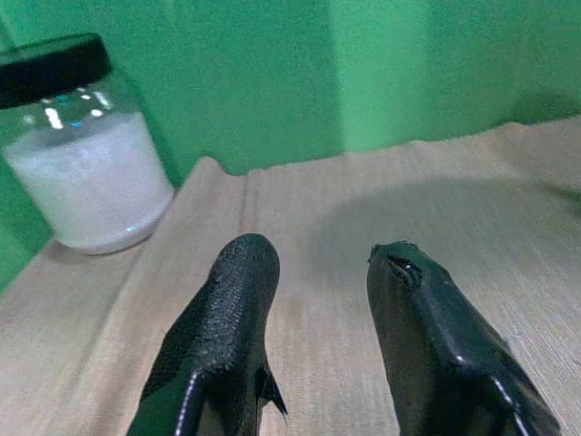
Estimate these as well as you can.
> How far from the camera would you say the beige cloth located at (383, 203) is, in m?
The camera is 0.321m from the beige cloth located at (383, 203).
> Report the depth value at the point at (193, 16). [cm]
It's 32.8cm away.
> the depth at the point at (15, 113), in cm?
Depth: 27.2cm.
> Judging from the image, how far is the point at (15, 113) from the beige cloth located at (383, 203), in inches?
11.1in or so.
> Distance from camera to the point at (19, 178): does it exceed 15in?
No
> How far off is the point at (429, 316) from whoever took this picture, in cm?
6.6cm from the camera.
